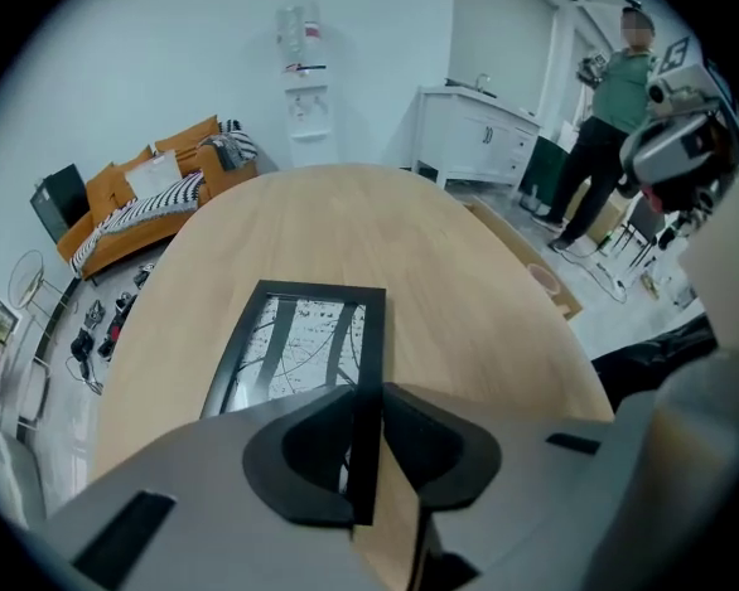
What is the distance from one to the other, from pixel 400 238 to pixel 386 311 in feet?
0.341

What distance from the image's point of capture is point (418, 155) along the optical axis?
1394mm

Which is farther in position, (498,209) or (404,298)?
(498,209)

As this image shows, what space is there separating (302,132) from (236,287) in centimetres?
124.9

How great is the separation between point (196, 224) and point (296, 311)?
0.292m

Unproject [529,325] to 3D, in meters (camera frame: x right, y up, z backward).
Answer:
(0.148, -0.028, -0.146)

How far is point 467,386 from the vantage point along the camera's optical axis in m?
0.115

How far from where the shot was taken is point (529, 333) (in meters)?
0.141

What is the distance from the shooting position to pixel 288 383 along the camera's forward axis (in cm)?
11.2

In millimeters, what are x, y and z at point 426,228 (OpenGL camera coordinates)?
(74, 86, -232)

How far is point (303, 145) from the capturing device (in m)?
0.950

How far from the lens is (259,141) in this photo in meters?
1.047

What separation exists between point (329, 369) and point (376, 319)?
0.048 metres

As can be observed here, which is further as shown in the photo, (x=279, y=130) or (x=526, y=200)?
(x=526, y=200)

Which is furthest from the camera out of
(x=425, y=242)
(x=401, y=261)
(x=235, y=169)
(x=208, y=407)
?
(x=235, y=169)

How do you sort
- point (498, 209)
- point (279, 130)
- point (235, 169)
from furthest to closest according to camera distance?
point (498, 209) > point (279, 130) > point (235, 169)

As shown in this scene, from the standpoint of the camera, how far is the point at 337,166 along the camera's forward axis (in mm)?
403

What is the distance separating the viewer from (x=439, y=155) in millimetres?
1169

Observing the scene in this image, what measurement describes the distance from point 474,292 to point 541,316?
78 millimetres

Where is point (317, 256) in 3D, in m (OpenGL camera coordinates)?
(-0.054, 0.040, -0.190)

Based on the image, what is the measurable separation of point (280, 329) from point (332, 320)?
3.9 centimetres

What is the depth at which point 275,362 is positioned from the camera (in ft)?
0.373

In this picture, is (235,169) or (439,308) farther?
(235,169)
